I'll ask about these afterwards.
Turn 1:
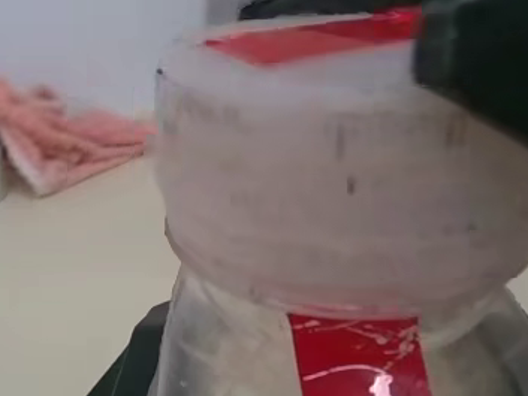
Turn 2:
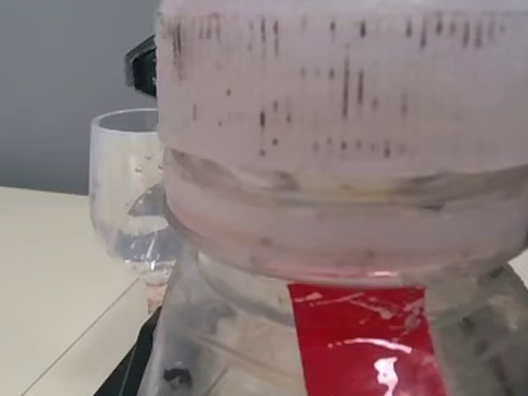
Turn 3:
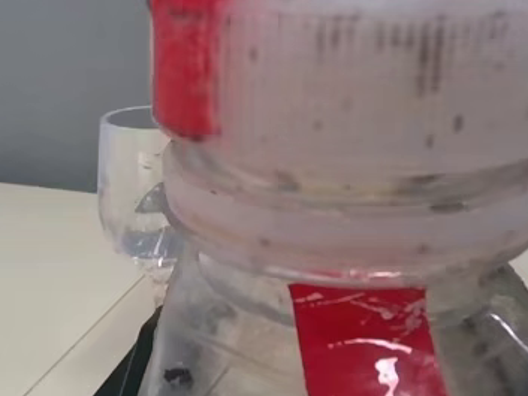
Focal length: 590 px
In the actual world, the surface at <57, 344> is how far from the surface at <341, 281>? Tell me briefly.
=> 40.1 centimeters
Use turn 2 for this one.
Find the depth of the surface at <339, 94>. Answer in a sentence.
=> It's 5.7 centimeters away.
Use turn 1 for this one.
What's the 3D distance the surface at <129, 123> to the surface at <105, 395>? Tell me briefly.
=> Close to 62.1 centimeters.
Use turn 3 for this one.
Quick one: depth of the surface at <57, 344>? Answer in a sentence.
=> The depth is 41.6 centimeters.
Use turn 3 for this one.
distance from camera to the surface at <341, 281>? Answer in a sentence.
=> Its depth is about 6.0 centimeters.
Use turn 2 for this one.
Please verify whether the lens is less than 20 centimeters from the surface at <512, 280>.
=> yes
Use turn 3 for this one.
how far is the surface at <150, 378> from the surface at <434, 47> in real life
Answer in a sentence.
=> It's about 4.7 centimeters.
